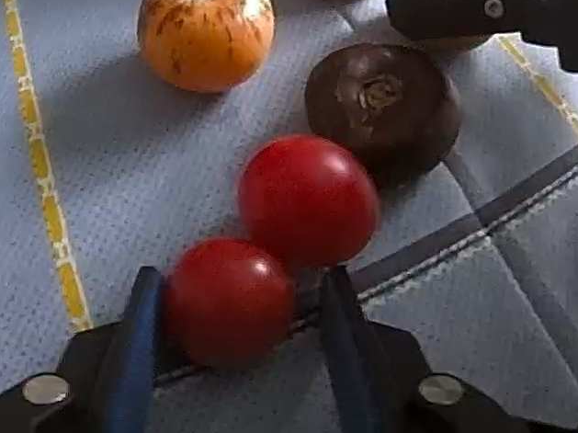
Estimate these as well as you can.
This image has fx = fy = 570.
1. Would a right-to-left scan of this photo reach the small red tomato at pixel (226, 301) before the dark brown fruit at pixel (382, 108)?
No.
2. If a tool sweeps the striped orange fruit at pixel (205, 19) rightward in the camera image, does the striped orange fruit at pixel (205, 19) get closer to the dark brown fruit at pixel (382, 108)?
Yes.
